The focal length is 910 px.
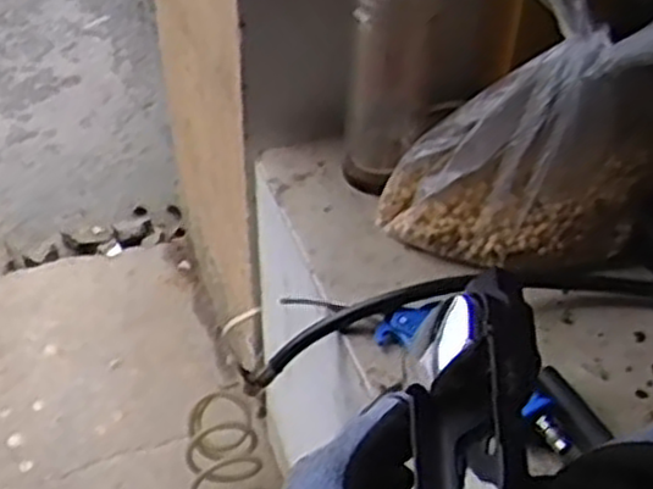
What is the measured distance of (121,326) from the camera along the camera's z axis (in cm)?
118.8

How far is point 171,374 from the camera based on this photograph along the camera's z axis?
1138 millimetres

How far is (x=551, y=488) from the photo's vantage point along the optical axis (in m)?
0.411

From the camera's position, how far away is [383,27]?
63.2cm

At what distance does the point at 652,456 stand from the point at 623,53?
26.1cm

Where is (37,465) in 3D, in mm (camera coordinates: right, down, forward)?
(-334, 255, 1048)

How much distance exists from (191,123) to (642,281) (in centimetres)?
54.1

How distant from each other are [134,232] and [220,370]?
32.4cm

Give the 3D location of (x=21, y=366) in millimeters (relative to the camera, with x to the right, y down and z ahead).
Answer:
(-384, 154, 1141)

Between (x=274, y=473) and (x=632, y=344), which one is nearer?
(x=632, y=344)

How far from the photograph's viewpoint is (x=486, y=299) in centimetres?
41.3

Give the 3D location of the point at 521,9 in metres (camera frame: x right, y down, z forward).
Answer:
(0.140, -0.169, 0.649)

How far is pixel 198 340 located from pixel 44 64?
0.733 meters

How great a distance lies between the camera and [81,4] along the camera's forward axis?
5.800 ft

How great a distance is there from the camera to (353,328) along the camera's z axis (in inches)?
25.52

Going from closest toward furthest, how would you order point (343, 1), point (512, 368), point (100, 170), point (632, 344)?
point (512, 368), point (632, 344), point (343, 1), point (100, 170)

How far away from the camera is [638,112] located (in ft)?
2.120

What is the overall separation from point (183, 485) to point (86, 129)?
2.421 feet

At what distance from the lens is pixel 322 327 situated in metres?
0.649

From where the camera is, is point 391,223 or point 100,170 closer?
point 391,223

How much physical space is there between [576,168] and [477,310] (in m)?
0.303

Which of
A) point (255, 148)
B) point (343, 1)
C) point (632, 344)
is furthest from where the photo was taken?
point (255, 148)

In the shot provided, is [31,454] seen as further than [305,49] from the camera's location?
Yes
